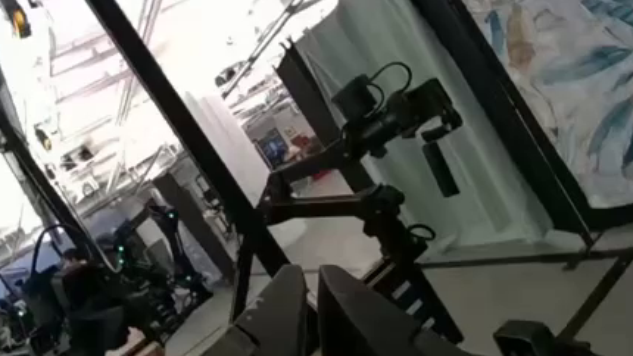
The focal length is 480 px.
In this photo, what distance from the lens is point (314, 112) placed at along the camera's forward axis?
3.62m

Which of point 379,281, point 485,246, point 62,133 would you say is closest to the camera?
point 379,281

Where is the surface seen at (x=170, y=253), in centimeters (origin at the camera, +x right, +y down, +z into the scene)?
(-62.7, 32.4, 197.9)

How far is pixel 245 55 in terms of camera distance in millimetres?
4635

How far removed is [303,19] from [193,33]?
1089mm

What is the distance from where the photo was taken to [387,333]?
7.2cm

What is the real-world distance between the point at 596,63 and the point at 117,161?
4332 mm

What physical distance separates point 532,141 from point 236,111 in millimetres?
3118

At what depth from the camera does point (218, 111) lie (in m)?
4.84

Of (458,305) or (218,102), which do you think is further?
(218,102)

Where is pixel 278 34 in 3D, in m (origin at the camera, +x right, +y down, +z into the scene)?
(-0.337, -1.250, 4.232)

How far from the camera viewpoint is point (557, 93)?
2252 millimetres

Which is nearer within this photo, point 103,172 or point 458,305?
point 458,305

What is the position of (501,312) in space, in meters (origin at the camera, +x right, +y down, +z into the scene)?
(0.900, 0.662, 2.374)

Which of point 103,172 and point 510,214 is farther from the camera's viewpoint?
point 103,172

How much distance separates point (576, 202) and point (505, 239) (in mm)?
619

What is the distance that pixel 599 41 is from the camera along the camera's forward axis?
2057 mm

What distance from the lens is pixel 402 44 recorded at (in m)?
2.79

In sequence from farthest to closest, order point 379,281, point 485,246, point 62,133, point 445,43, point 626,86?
point 62,133, point 485,246, point 445,43, point 626,86, point 379,281

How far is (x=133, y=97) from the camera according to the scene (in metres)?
5.03

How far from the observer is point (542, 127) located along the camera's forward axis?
2373 millimetres

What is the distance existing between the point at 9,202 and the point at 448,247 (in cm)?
430.8

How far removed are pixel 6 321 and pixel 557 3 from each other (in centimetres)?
248.3
